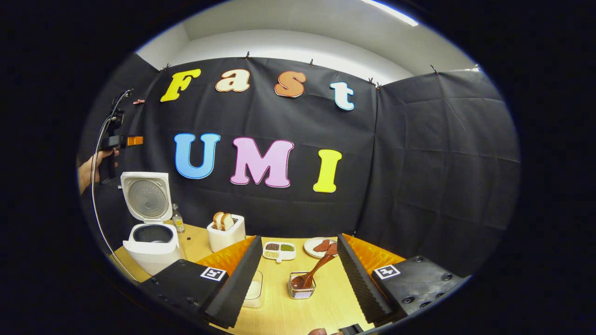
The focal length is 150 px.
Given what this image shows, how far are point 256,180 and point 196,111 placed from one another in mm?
657

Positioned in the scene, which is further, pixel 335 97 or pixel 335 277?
pixel 335 97

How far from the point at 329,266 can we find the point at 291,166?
643mm

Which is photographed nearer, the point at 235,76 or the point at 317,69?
the point at 235,76

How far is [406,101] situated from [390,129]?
0.943 ft

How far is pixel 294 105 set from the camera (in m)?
0.876

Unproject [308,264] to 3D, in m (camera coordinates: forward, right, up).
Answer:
(0.530, 0.044, -0.465)

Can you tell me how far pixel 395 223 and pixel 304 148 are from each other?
0.793 metres

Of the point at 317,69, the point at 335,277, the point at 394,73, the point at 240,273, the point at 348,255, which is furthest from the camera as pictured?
the point at 394,73

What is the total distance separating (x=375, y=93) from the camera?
1.005 metres

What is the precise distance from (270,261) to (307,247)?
0.209 metres

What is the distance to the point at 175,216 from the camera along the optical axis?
1.816 ft

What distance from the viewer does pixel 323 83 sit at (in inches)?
35.80

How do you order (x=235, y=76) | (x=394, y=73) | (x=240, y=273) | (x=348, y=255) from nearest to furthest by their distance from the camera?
1. (x=240, y=273)
2. (x=348, y=255)
3. (x=235, y=76)
4. (x=394, y=73)

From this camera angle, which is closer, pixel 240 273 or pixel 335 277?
pixel 240 273

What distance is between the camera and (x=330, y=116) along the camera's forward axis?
3.025 ft

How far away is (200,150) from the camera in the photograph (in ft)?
2.510

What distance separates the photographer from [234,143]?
31.70 inches

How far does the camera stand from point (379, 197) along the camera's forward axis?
0.905 meters

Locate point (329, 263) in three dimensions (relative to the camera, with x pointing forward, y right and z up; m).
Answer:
(0.529, 0.137, -0.467)

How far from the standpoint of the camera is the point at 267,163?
847mm

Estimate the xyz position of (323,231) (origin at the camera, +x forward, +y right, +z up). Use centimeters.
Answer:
(92.8, 16.7, -46.6)

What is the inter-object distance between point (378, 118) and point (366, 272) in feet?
4.029
